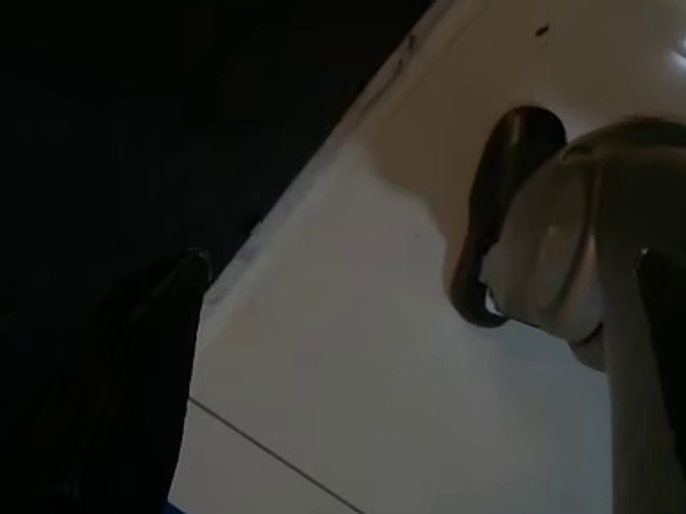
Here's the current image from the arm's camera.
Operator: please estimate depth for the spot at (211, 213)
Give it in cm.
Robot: 62.0 centimetres
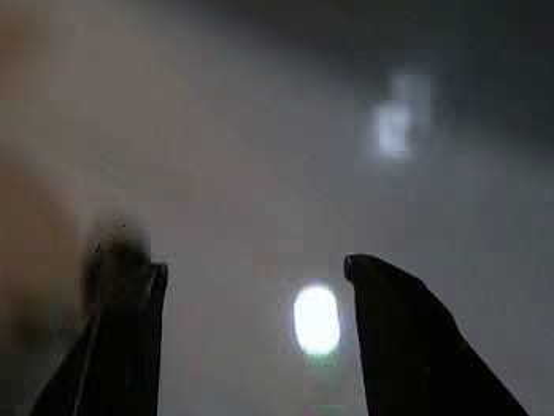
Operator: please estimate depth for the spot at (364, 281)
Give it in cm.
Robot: 10.9 centimetres
